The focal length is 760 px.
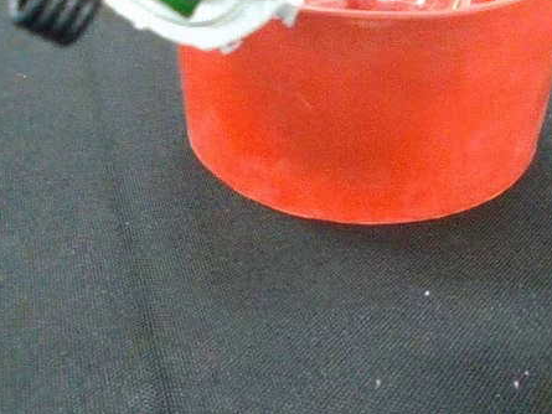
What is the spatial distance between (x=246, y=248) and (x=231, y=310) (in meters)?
0.02

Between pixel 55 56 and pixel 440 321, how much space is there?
150 millimetres

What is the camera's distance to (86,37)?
0.24 meters

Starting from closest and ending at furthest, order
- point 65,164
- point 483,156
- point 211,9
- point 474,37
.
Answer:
point 211,9, point 474,37, point 483,156, point 65,164

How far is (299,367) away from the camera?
0.14 metres

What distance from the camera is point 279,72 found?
0.499 feet

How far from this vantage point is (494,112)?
15.9 cm

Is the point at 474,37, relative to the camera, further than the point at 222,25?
Yes

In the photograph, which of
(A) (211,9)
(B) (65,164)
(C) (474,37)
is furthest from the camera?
(B) (65,164)

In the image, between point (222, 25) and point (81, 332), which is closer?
point (222, 25)

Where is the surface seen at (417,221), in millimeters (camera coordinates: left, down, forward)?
(-32, 3, 169)

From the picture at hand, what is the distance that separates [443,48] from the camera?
0.14 m

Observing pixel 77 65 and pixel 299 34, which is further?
pixel 77 65

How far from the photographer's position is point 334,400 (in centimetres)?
13.0

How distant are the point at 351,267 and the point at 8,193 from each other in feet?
0.27

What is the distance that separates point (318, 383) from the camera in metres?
0.13

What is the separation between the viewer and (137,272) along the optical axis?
0.518ft

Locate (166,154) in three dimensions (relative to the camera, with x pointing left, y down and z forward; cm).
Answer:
(2.7, -1.3, 19.2)

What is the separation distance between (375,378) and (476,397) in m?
0.02

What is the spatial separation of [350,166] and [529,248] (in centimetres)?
4.2

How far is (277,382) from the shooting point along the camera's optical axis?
134 mm

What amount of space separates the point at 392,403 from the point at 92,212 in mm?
83

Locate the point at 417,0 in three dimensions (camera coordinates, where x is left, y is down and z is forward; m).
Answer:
(-0.032, -0.046, 0.170)
